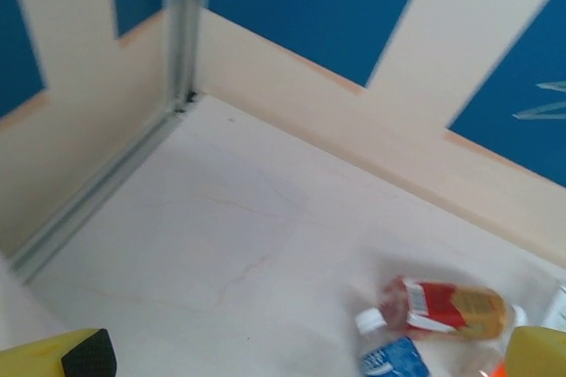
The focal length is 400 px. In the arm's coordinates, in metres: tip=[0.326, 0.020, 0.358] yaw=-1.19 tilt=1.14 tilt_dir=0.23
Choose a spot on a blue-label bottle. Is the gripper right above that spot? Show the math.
Blue-label bottle: at (392, 367)
Going straight down, the gripper lands: below the picture
Offset right in the picture ~ 0.178 m
Offset up in the picture ~ 0.084 m
Picture right, in the arm's axes = (cos(yaw), sin(yaw)) = (cos(-1.19), sin(-1.19)) = (0.372, -0.928)
Picture up, in the arm's axes = (-sin(yaw), cos(yaw)) = (0.928, 0.372)
Move = offset right * picture right + offset up * picture up = 0.178 * (0.372, -0.928) + 0.084 * (0.928, 0.372) = (0.144, -0.134) m
New position = tip + move = (0.326, 0.020) + (0.144, -0.134) = (0.470, -0.114) m
Distance to move = sqrt(0.144**2 + (-0.134)**2) = 0.197 m
Lined up (within 0.02 m)? 0.197 >= 0.02, so no
